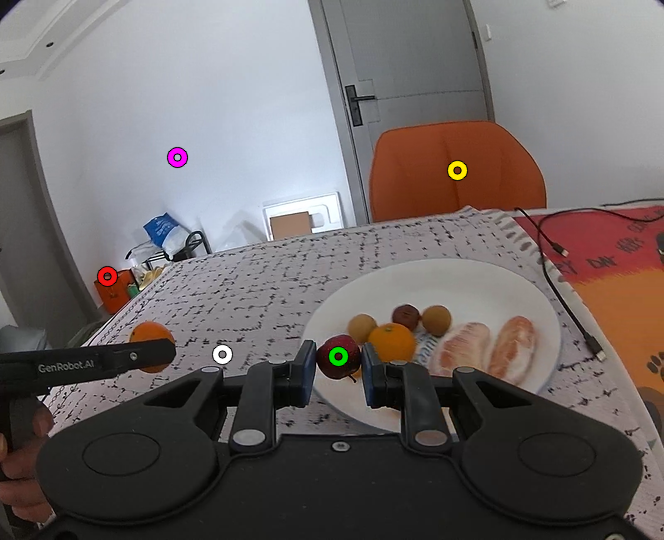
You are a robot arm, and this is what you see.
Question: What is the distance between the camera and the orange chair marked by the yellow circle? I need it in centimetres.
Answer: 73.8 centimeters.

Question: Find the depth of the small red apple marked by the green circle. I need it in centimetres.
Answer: 12.6 centimeters.

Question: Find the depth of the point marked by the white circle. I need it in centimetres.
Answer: 30.2 centimeters.

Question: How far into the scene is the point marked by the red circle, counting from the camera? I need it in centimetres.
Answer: 204.0 centimeters.

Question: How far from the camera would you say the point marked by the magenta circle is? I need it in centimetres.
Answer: 166.9 centimeters.

